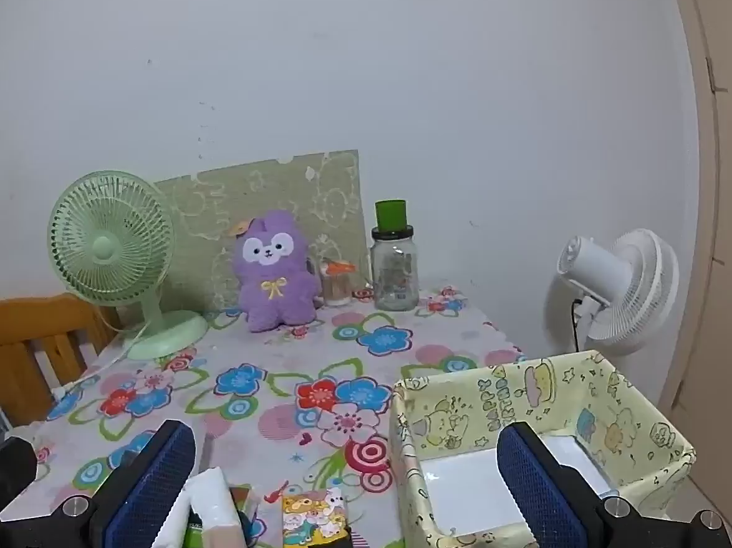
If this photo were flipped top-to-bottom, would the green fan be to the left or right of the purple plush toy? left
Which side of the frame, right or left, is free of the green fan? right
